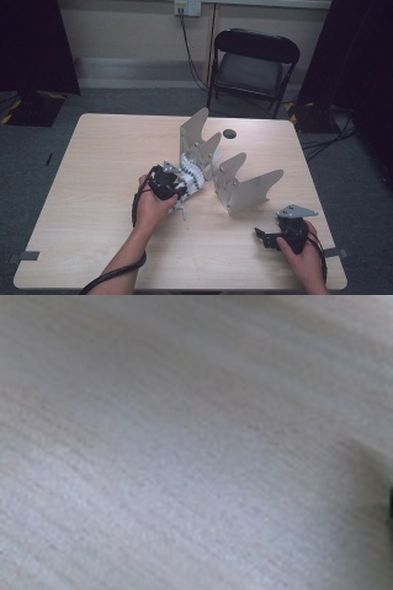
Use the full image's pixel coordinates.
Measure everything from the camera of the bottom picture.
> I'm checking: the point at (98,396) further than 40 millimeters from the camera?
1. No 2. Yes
2.
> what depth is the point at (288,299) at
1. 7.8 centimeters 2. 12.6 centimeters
2.
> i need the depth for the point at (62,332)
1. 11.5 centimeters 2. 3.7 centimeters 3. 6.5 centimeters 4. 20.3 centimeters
1.
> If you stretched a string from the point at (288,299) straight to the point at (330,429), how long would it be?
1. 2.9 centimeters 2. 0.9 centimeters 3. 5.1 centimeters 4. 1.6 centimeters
1.
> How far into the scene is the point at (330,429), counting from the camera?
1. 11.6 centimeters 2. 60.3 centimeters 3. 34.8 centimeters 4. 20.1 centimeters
1.
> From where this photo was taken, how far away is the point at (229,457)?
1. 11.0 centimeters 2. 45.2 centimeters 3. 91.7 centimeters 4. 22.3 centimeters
1.
